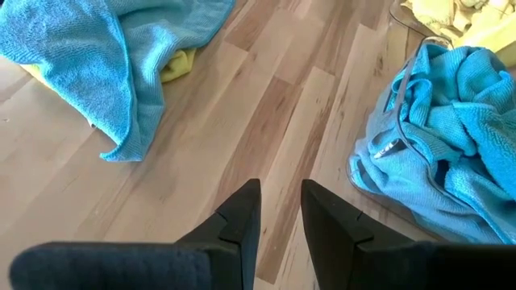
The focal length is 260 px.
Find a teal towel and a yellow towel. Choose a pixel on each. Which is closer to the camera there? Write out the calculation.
Teal towel: at (457, 118), depth ~ 22.9 cm
Yellow towel: at (178, 68), depth ~ 29.6 cm
Depths: 22.9 < 29.6
Closer: teal towel
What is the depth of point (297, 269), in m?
0.246
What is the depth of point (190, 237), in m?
0.061
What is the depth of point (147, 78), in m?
0.268
